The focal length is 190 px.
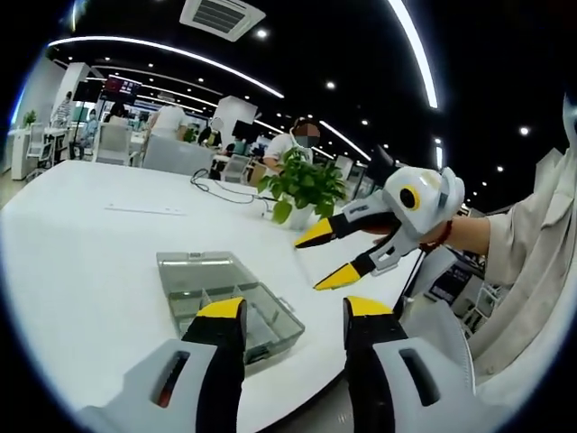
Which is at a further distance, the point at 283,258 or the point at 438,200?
the point at 283,258

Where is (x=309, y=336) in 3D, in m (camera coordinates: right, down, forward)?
(0.027, 0.202, 0.270)

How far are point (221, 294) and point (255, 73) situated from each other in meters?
4.92

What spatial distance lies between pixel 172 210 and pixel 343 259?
2.006 ft

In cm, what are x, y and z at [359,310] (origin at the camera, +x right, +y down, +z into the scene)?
(3.6, 5.2, 9.1)

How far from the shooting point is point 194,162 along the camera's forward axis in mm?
1075

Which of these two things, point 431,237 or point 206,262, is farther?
point 206,262

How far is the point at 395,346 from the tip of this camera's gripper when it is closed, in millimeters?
71

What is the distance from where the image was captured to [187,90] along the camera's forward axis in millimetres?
4437

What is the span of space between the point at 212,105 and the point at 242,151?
308.4 centimetres

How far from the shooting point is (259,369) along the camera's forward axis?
0.18 meters

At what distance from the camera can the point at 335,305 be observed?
379 mm

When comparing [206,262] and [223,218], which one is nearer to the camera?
[206,262]

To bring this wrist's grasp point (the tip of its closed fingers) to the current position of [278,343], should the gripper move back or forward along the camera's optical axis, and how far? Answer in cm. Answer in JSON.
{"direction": "forward", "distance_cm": 8.0}

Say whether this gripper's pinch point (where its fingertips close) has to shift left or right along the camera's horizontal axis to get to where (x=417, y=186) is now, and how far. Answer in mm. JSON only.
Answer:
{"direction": "right", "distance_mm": 119}

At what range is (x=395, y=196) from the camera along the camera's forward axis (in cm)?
19.1

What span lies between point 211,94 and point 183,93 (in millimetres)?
1052

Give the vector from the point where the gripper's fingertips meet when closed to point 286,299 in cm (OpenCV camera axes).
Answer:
(-1.8, 10.7, 23.7)

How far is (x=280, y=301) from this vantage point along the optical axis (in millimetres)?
277

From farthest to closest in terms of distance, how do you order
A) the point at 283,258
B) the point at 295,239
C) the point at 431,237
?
the point at 295,239 > the point at 283,258 > the point at 431,237

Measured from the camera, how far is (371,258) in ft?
0.63

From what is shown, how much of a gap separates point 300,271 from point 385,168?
202.2 cm

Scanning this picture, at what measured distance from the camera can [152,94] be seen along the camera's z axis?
3957 millimetres

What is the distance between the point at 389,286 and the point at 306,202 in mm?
437

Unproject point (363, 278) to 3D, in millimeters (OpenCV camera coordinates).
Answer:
(224, 199, 555)

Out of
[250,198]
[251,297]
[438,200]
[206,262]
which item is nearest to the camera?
[438,200]

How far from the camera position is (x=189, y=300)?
0.719 ft
